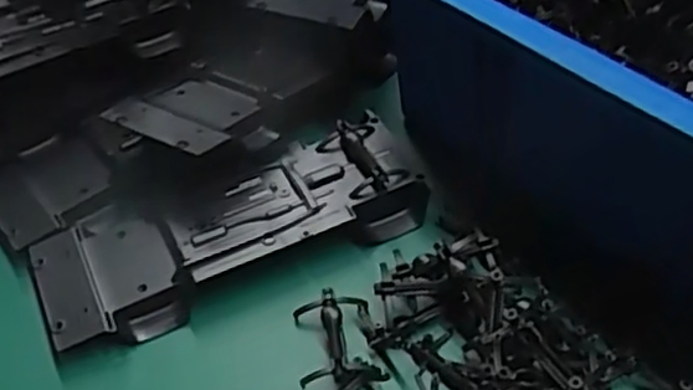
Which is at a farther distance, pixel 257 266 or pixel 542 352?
pixel 257 266

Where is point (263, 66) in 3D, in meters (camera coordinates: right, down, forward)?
(-0.048, -0.074, 0.464)

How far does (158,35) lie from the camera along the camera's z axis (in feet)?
1.60

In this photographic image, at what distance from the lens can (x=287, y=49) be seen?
46.5cm

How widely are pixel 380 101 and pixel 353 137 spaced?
0.06 metres

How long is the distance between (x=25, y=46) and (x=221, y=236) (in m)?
0.17

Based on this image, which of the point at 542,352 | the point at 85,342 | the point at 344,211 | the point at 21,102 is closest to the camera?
the point at 542,352

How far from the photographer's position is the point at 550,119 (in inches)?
16.69

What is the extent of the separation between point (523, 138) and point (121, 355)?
239 millimetres

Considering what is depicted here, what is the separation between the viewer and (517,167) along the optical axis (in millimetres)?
467

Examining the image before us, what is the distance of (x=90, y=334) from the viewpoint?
36.9cm

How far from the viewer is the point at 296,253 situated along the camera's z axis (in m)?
0.40

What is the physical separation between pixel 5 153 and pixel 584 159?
1.083 ft

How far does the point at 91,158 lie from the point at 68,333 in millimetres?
115

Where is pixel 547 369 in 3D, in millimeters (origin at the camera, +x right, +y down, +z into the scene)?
(80, 69, 316)

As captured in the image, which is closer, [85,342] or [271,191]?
[85,342]

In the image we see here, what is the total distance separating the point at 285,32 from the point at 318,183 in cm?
10.2

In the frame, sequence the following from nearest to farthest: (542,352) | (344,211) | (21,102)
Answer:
1. (542,352)
2. (344,211)
3. (21,102)

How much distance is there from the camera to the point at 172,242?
40.0 centimetres

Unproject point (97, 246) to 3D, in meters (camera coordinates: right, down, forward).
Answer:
(-0.126, 0.026, 0.408)

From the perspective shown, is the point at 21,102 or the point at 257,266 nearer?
the point at 257,266

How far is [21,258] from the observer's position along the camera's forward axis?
1.354ft

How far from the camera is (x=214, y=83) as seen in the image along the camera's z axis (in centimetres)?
46.0
